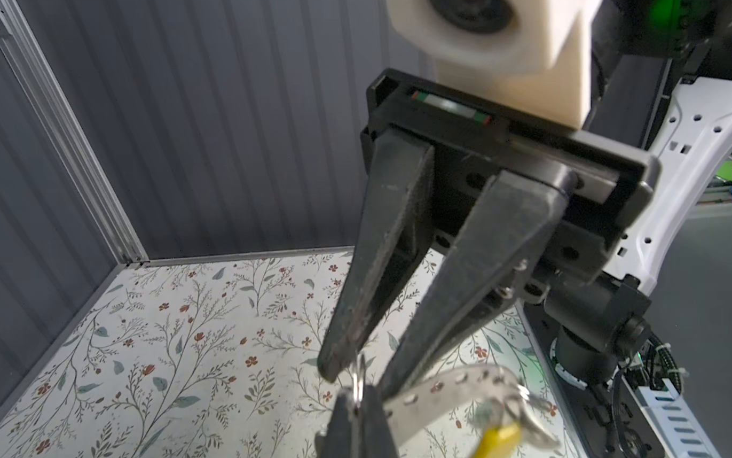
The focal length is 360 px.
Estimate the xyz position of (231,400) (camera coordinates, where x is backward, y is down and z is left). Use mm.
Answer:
(-474, 204, 174)

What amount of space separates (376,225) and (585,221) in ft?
0.242

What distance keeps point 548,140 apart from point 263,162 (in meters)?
0.592

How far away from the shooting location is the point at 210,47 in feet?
1.767

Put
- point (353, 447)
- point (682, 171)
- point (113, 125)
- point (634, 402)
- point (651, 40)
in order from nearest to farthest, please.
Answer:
point (353, 447) < point (651, 40) < point (682, 171) < point (634, 402) < point (113, 125)

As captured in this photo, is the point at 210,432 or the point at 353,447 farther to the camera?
the point at 210,432

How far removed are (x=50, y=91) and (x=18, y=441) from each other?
481mm

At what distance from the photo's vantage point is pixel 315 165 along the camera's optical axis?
65.1cm

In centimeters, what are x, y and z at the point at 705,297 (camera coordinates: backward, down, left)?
(-52.5, 8.8, -47.5)

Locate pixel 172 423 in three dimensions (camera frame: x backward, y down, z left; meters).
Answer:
(-0.456, 0.224, 0.241)

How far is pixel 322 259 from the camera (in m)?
0.664

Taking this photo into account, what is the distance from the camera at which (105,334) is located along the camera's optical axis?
1.885 feet

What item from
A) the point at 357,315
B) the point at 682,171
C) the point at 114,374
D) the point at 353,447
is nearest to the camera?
the point at 353,447

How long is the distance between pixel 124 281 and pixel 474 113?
74.7 centimetres

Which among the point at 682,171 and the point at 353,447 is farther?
the point at 682,171

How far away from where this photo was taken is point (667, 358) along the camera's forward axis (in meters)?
0.456

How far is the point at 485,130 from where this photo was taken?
0.120 meters

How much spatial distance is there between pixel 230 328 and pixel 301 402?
0.566 ft

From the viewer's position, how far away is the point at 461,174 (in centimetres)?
12.6

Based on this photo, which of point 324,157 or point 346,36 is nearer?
point 346,36

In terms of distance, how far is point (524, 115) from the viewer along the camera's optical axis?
0.401ft

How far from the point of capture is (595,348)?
0.405 m

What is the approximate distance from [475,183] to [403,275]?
4.5cm
